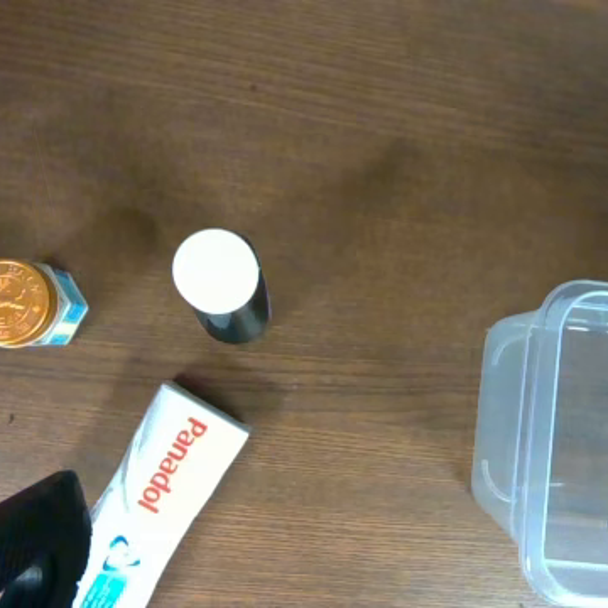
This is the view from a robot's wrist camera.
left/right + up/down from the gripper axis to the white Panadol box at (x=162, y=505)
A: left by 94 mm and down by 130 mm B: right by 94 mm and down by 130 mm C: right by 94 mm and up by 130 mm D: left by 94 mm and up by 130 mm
A
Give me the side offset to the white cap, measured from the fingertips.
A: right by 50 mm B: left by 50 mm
B
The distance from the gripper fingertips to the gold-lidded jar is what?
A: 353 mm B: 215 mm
B
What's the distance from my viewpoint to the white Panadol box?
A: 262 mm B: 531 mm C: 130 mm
A
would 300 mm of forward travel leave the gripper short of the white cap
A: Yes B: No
B
